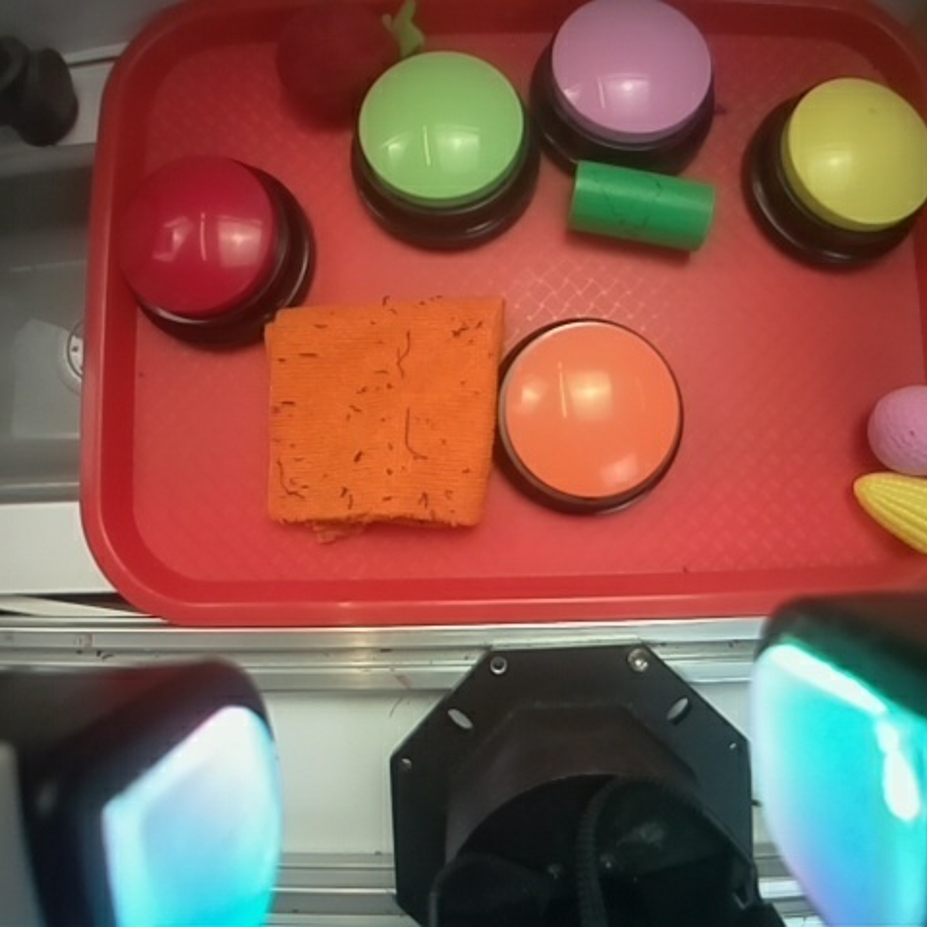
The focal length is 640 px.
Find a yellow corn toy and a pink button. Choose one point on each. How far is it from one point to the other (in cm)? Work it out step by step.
Yellow corn toy: at (910, 512), depth ≈ 27.3 cm
Pink button: at (634, 66), depth ≈ 26.4 cm
Difference across the image ≈ 22.7 cm
Depth difference = 27.3 − 26.4 = 0.9 cm
Distance = √(difference across the image² + depth difference²) = √(22.7² + 0.9²) = 22.7 cm
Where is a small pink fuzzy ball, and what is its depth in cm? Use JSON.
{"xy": [920, 431], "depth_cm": 26.5}
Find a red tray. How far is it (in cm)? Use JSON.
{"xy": [748, 541], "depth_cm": 29.3}
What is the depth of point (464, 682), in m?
0.277
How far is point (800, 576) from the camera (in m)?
0.287
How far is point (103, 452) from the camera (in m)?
0.283
